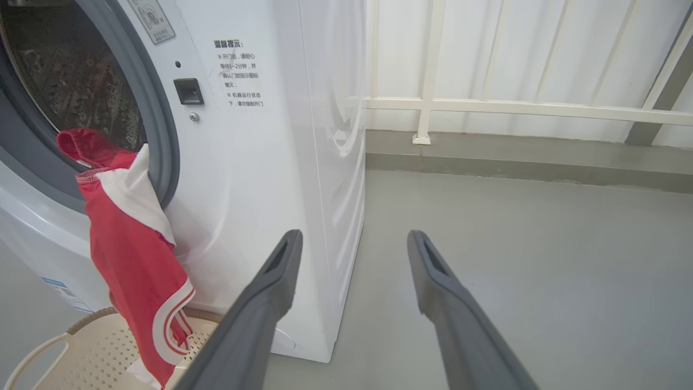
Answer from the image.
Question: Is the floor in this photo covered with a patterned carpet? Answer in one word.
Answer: No

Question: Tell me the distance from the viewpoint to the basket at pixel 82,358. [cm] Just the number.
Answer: 37.7

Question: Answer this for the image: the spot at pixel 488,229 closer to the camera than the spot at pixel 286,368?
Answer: No.

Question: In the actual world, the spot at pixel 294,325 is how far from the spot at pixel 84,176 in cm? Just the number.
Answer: 30.5

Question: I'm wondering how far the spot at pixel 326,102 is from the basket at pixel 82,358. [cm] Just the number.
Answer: 52.1

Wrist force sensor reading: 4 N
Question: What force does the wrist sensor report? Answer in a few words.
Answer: 4 N

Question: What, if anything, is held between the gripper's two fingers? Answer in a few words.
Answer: Nothing

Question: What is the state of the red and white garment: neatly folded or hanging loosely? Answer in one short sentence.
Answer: It is hanging loosely.

